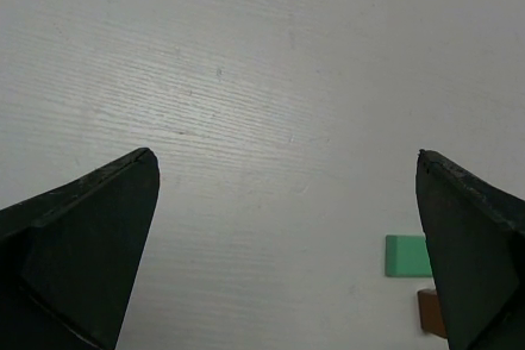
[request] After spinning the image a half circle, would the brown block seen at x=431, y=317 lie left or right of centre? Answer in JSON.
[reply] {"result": "left"}
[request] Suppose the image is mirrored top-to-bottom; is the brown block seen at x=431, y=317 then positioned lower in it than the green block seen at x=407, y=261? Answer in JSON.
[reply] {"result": "no"}
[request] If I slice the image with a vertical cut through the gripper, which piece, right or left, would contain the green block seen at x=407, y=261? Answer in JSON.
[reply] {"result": "right"}
